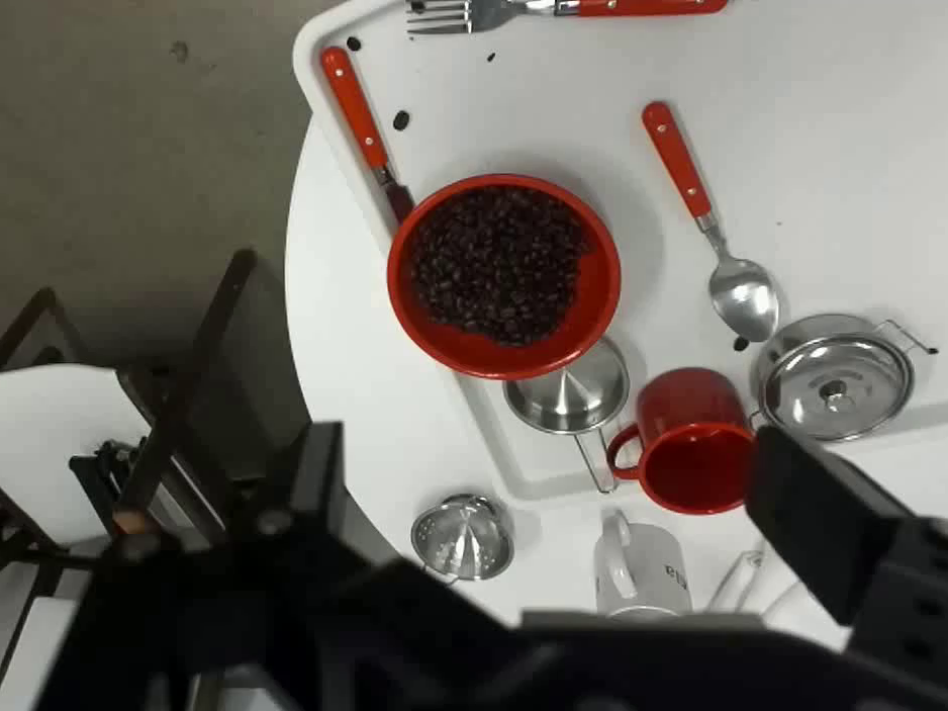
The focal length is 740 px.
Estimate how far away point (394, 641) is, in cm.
8.5
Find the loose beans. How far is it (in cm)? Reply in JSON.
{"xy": [402, 120], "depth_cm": 52.5}
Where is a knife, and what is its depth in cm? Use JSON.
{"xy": [365, 132], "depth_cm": 52.7}
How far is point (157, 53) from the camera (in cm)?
127.1
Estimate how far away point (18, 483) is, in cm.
135.7
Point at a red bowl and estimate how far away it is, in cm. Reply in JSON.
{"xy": [591, 288], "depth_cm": 54.6}
